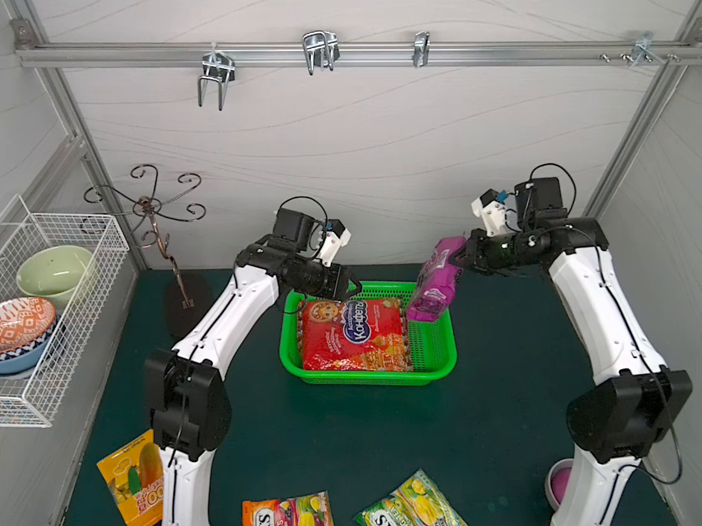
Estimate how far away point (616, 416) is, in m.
0.50
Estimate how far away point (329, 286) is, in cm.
80.4
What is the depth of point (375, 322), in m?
1.00
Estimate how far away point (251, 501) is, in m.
0.83
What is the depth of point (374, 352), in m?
0.97
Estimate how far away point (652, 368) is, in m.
0.51
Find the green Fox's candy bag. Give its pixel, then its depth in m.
(411, 522), 0.789 m
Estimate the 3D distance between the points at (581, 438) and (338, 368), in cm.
48.4
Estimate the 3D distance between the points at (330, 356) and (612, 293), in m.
0.54
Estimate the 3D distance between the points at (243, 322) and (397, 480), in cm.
46.8
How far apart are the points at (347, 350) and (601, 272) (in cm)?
51.7
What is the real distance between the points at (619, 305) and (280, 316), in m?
0.67
